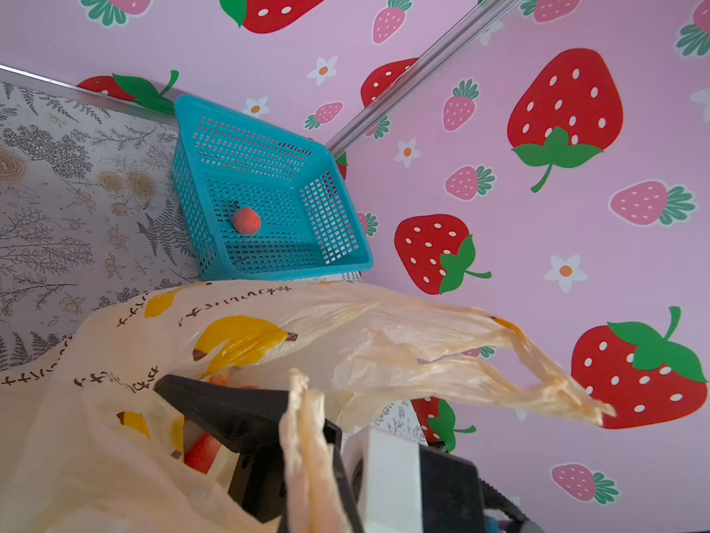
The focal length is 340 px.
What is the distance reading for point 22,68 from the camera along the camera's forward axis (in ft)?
1.29

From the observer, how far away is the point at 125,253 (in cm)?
40.0

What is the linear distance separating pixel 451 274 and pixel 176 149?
0.58m

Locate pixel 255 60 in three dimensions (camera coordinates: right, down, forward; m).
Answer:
(-0.171, -0.325, 0.563)

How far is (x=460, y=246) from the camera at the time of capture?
0.76m

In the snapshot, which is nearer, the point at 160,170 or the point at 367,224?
the point at 160,170

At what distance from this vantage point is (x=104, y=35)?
414 millimetres

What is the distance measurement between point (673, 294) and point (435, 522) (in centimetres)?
68.3

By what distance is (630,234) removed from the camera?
617 millimetres

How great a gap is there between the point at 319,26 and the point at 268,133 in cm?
18.3

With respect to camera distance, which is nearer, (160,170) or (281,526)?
(281,526)

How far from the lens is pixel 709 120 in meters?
0.56

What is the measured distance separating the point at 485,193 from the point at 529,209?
0.281ft

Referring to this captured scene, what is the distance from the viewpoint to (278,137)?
1.960 ft

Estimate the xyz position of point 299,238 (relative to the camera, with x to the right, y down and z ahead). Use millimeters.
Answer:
(-116, -51, 684)

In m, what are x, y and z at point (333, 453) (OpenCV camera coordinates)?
(-0.006, 0.046, 0.090)

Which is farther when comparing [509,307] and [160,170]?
[509,307]

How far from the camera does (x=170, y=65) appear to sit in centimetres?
49.5

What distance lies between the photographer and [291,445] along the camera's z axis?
0.310 feet

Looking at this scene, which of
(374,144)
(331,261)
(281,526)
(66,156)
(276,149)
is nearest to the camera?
(281,526)

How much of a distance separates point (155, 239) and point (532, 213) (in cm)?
66.1

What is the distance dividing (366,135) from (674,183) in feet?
1.90

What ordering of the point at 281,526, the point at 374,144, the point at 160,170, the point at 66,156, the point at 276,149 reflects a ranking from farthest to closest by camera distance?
the point at 374,144
the point at 276,149
the point at 160,170
the point at 66,156
the point at 281,526
